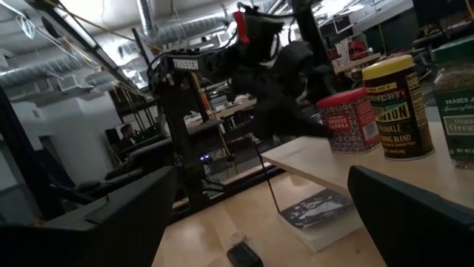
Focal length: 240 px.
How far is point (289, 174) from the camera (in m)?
0.756
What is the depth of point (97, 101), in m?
4.773
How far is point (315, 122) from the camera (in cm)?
34.6
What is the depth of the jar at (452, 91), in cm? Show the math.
True size ≈ 10.2 cm
Endpoints: (452, 41), (452, 159)
Size in pixels = 159 - 41 = 118 px
Distance = focal length · true size / size in pixels = 240 · 10.2 / 118 = 20.7 cm
